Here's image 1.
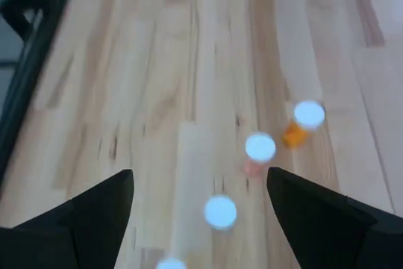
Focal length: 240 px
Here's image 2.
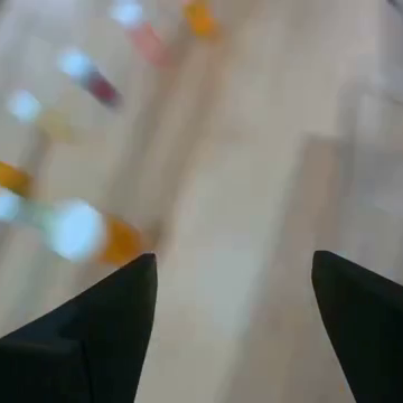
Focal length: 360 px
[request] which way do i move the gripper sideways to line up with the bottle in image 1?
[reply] right
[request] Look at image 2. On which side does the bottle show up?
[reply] left
